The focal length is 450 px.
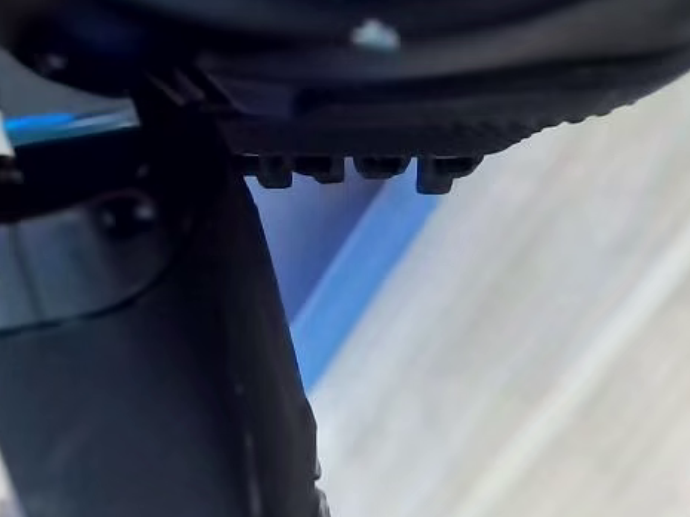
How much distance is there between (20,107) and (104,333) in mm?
29

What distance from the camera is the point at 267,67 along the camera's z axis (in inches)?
2.04

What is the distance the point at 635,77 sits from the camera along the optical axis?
6.3 centimetres

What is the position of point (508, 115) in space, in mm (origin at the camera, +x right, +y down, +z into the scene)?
(24, -21, 67)

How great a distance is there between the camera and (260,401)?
0.061 m

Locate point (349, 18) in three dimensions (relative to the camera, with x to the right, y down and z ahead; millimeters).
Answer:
(0, -25, 47)

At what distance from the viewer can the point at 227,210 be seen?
0.058 metres

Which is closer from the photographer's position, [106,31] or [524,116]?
[106,31]

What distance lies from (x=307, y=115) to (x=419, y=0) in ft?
0.070

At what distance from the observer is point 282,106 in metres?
0.060

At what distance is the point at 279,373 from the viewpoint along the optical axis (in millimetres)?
68

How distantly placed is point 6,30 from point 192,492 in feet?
0.189

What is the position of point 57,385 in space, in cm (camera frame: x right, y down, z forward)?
(-3.1, 1.4, 4.6)

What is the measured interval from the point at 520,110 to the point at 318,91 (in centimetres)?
3.0

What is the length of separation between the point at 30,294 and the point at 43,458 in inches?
0.77

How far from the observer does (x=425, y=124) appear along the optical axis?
0.068m

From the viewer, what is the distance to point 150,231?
0.046 metres

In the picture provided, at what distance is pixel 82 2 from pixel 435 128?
49 mm

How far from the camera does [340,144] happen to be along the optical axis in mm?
74
